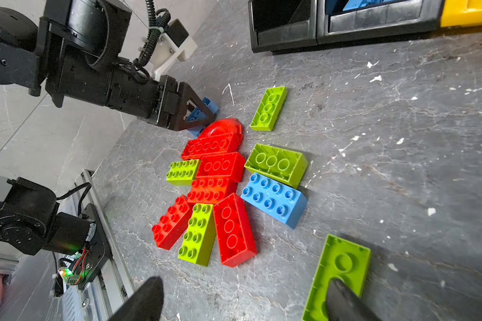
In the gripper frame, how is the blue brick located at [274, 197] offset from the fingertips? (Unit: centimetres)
3.1 cm right, 3.9 cm down, 11.7 cm forward
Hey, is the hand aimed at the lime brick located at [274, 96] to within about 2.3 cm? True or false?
false
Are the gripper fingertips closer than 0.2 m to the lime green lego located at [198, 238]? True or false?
true
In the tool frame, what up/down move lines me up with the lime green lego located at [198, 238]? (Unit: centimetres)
9.2 cm down
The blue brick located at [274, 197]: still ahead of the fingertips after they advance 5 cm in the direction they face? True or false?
true
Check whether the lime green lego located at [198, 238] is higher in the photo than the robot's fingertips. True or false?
true
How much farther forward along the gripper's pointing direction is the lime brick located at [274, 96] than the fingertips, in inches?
9.9 in
